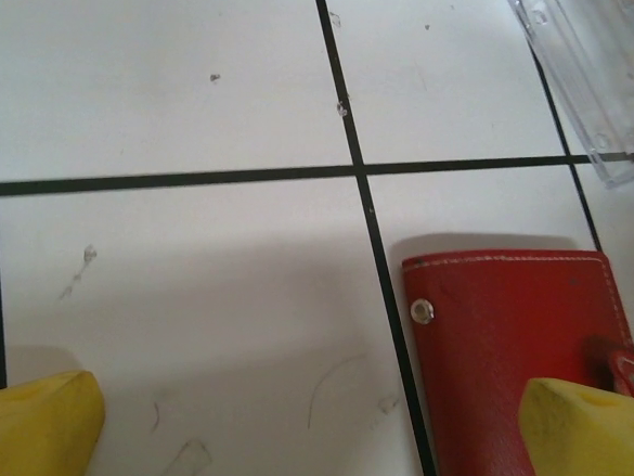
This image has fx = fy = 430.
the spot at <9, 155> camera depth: 10.0 centimetres
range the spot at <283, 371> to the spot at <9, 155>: 8.6 centimetres
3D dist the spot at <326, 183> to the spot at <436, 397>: 6.9 centimetres
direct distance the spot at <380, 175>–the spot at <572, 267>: 7.1 centimetres
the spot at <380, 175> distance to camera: 14.0 centimetres
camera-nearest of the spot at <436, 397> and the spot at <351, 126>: the spot at <436, 397>
